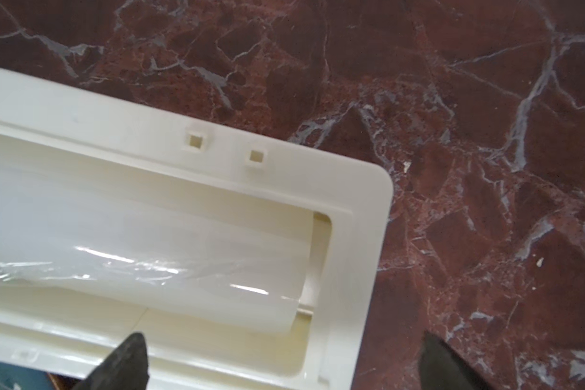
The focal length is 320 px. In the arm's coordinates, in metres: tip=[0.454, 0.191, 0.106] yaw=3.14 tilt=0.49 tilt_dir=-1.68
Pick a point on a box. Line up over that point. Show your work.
Box: at (358, 223)
Where the gripper would land: (273, 260)
Gap right in the picture ≈ 0.028 m
Gap up in the picture ≈ 0.032 m
Picture right, in the arm's axes = (cos(yaw), sin(yaw)) = (cos(3.14), sin(3.14)) = (-1.000, 0.002)
Picture up, in the arm's axes = (-sin(yaw), cos(yaw)) = (-0.002, -1.000)
Move = gap right * picture right + gap up * picture up = 0.028 * (-1.000, 0.002) + 0.032 * (-0.002, -1.000) = (-0.028, -0.032) m
Goal = tip + move = (0.454, 0.191) + (-0.028, -0.032) = (0.426, 0.159) m
Length of the move = sqrt((-0.028)^2 + (-0.032)^2) = 0.043 m
Lined up already (within 0.02 m)? 0.043 >= 0.02, so no
